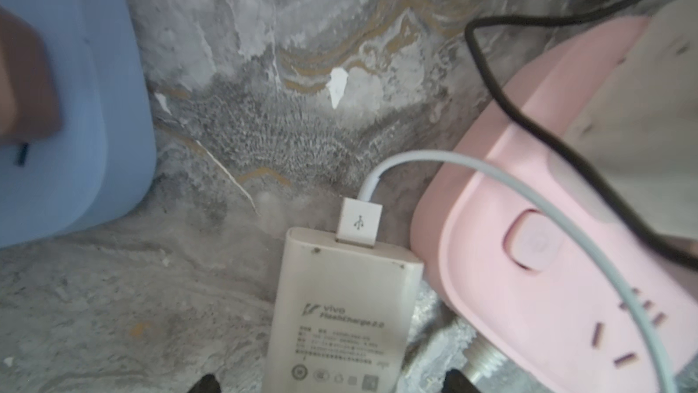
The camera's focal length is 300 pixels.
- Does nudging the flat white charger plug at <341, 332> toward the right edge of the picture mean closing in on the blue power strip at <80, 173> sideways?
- no
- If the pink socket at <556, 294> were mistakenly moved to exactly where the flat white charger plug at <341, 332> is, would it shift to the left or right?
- left
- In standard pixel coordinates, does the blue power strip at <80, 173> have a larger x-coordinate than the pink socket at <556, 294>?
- no
